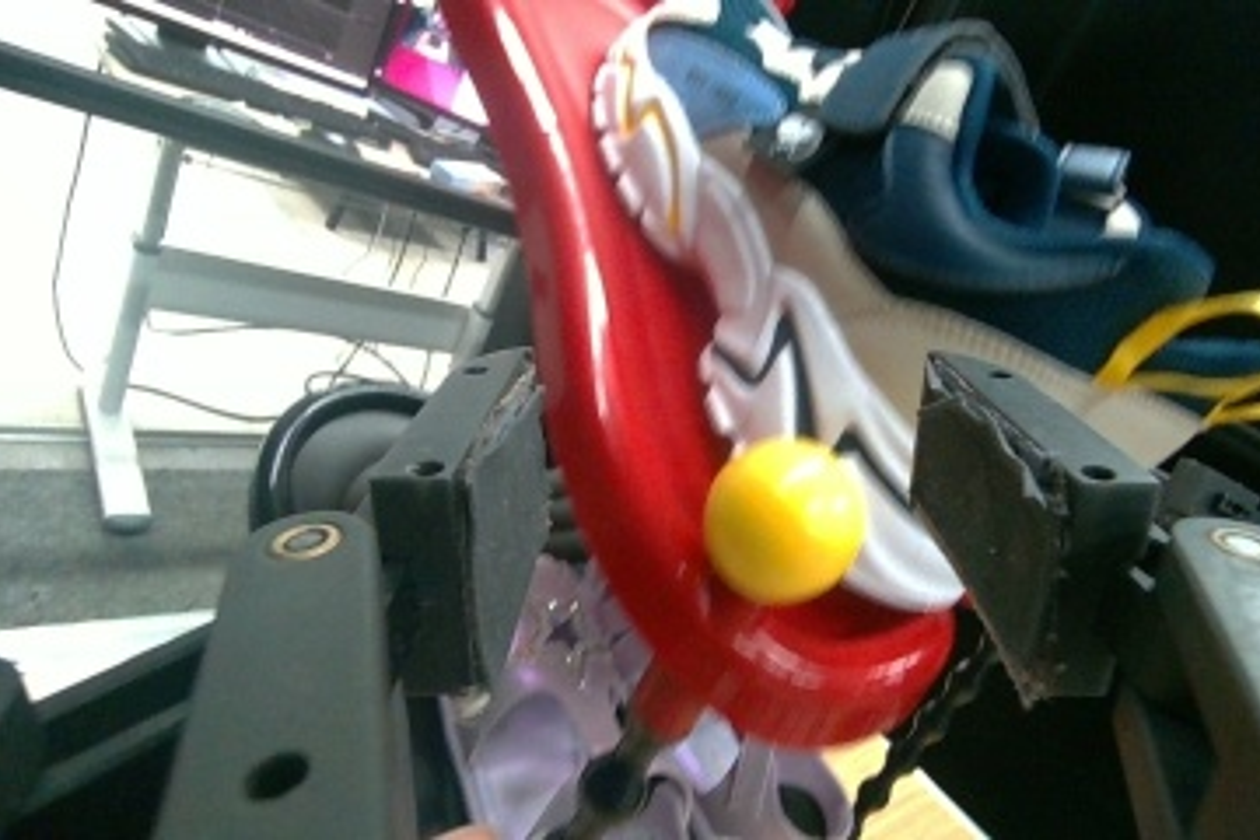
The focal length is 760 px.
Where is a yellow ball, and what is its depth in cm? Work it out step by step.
Pixel: (789, 505)
Edge pixels: (785, 439), (785, 603)
Size in the image = 603 - 439 = 164 px
Real size ~ 3.2 cm
Depth = focal length * real size / size in the image = 760 * 3.2 / 164 = 14.8 cm
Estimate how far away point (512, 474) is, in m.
0.092
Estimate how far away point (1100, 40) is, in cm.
137.1
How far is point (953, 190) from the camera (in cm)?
16.6
